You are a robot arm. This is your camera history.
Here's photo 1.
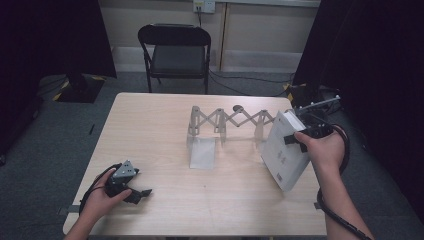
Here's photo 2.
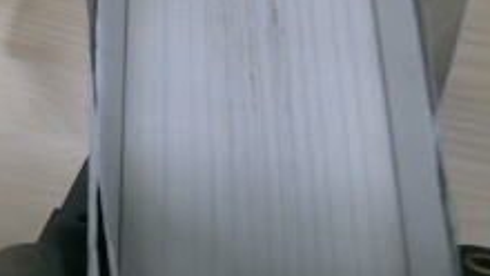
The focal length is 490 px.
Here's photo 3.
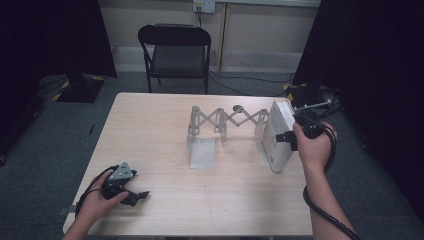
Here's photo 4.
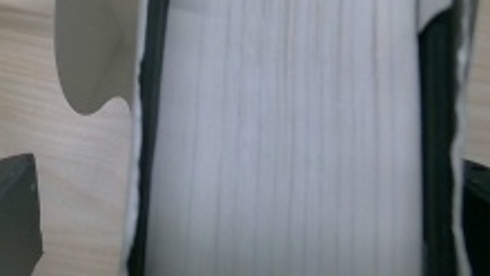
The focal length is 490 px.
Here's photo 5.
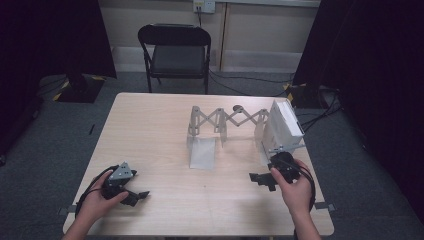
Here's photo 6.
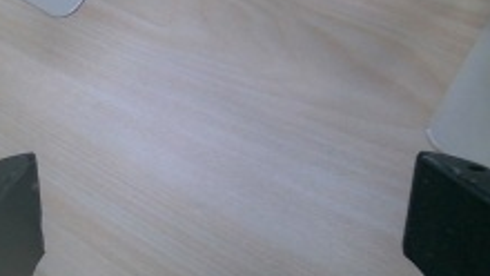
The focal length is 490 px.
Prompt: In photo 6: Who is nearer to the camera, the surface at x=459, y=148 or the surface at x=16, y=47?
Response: The surface at x=459, y=148

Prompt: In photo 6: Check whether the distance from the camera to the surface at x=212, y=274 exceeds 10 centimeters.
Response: Yes

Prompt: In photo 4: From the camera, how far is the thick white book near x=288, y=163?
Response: 9.0 centimeters

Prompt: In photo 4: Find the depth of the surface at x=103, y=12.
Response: 17.8 centimeters

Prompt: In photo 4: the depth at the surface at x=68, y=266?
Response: 25.1 centimeters

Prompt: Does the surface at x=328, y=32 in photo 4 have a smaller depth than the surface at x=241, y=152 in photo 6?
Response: Yes

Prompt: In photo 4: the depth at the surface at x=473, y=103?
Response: 29.5 centimeters

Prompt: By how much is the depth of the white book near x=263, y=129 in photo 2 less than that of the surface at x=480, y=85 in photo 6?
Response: 13.3 centimeters

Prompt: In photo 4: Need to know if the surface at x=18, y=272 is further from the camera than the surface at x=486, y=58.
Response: No

